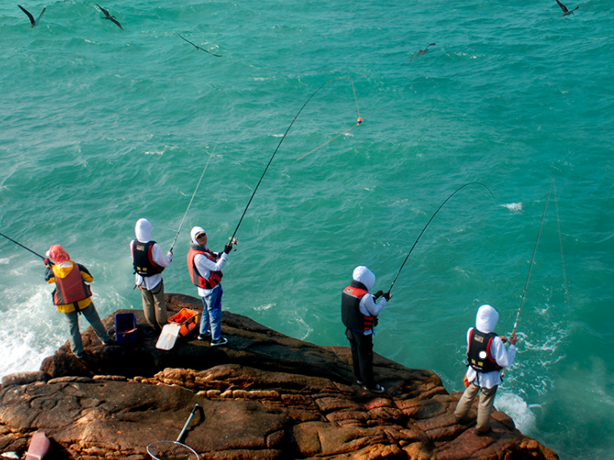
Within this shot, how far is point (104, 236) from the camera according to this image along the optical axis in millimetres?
17735

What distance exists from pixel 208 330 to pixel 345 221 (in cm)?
1067

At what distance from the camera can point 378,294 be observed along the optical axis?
757 centimetres

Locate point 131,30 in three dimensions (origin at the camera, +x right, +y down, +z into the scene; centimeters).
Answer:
(-1375, -1565, 3696)

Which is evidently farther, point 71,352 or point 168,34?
point 168,34

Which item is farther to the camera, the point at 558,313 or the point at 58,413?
the point at 558,313

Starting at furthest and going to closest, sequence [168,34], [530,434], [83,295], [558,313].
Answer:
1. [168,34]
2. [558,313]
3. [530,434]
4. [83,295]

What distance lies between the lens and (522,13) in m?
37.1

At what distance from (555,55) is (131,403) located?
106ft

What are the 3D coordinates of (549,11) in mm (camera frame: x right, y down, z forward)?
(18885, -17054, 36473)

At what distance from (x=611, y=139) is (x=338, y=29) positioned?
21943 millimetres

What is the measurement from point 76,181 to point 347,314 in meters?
17.3

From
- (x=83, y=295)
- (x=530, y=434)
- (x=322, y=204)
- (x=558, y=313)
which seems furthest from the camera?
(x=322, y=204)

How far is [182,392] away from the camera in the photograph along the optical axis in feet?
22.5

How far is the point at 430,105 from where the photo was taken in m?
25.3

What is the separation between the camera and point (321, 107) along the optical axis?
2582 cm

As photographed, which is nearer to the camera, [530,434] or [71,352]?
[71,352]

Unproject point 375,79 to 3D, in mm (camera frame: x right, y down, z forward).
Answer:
(4086, -8957, 27968)

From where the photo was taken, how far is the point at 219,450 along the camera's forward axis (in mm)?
5829

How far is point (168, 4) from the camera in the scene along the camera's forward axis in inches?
1639

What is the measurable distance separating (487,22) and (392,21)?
7.25m

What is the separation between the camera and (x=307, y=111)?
83.9ft

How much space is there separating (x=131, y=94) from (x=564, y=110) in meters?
23.7
